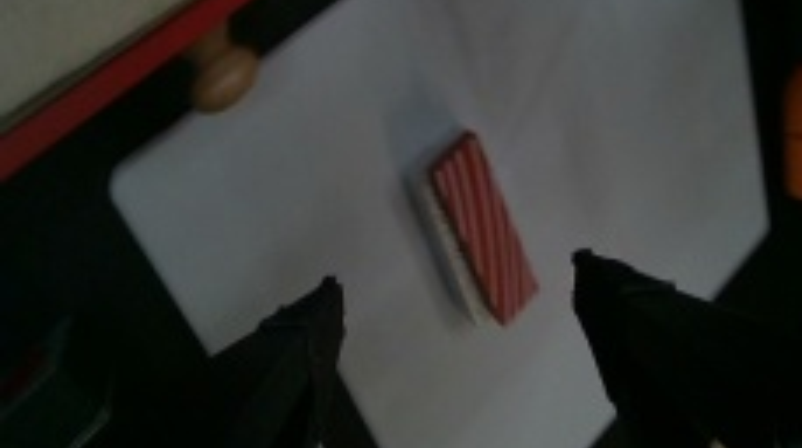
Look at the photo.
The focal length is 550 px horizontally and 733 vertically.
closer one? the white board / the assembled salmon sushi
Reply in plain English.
The assembled salmon sushi.
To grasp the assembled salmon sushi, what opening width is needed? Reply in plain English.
Maybe 36 mm.
